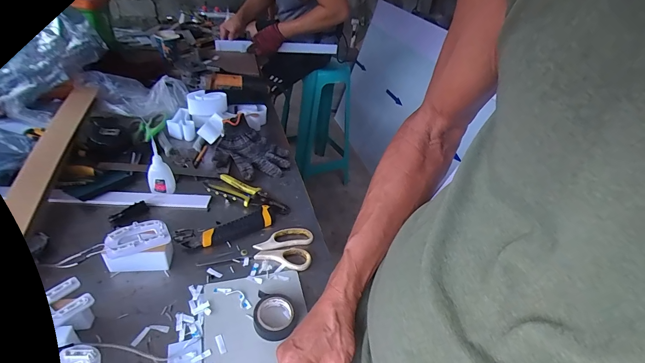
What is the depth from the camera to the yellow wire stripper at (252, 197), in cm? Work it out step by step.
Edges: (205, 181), (286, 214)
Physical span across the line of sight ≈ 17.4 cm
Apparent span = √((286 - 205)² + (214 - 181)²) = 87 px
Focal length ≈ 320 px
Distance from the camera = focal length × physical span / apparent span = 320 × 17.4 / 87 = 64.0 cm
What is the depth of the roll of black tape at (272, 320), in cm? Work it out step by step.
Edges: (274, 293), (274, 341)
Physical span across the line of sight ≈ 6.5 cm
Apparent span = 341 - 293 = 48 px
Distance from the camera = focal length × physical span / apparent span = 320 × 6.5 / 48 = 43.3 cm
